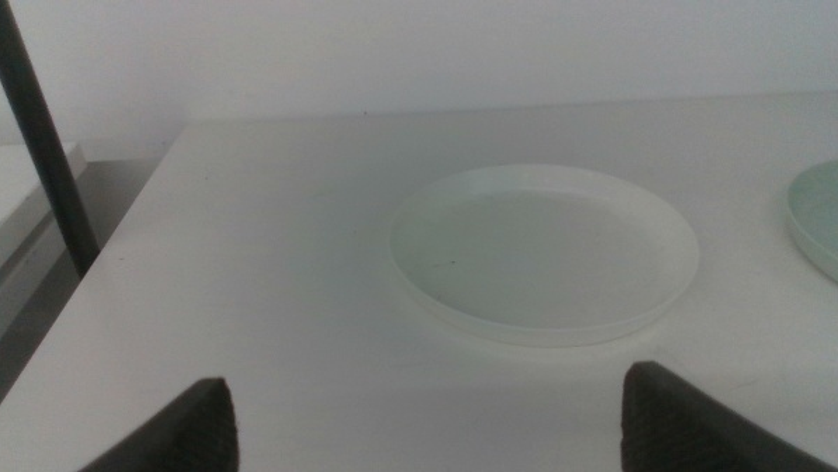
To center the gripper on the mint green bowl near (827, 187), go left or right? right
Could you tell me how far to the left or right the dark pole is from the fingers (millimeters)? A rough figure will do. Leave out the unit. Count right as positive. -238
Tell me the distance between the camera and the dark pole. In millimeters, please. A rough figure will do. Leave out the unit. 416
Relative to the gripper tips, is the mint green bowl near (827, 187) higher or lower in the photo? higher
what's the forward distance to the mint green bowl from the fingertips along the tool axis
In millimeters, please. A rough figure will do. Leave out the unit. 332
